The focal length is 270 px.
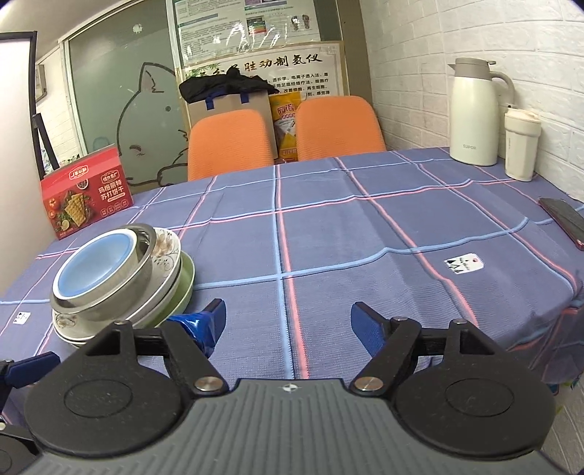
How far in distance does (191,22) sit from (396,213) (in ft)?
5.18

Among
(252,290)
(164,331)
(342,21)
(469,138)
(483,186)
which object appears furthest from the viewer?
(342,21)

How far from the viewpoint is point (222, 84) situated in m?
1.18

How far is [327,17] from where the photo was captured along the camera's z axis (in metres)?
1.15

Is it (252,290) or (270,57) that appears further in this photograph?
(270,57)

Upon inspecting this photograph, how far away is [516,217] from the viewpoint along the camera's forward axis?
0.999 ft

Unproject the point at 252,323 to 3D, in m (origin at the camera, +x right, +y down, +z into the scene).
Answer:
(-0.034, 0.075, 0.230)

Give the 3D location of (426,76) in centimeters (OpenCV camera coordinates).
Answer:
(49.6, -59.5, 78.1)

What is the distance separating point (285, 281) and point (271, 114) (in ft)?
3.93

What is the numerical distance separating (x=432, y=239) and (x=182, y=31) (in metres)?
1.66

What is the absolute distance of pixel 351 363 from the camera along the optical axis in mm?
182

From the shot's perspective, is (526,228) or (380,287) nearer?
(380,287)

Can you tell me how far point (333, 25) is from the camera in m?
1.17

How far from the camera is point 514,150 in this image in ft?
1.32

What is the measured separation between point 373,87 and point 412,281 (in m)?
1.45

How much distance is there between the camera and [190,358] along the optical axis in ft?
0.22

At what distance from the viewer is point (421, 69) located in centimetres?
80.3

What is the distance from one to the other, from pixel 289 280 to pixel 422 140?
96.9cm

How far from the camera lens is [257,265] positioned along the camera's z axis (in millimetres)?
308

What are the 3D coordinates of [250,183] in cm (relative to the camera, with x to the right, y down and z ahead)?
(-8.6, -11.6, 56.9)

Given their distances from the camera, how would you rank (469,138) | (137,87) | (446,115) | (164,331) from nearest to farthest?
(164,331), (469,138), (446,115), (137,87)

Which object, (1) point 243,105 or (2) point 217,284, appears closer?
(2) point 217,284

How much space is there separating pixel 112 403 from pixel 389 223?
35.4cm
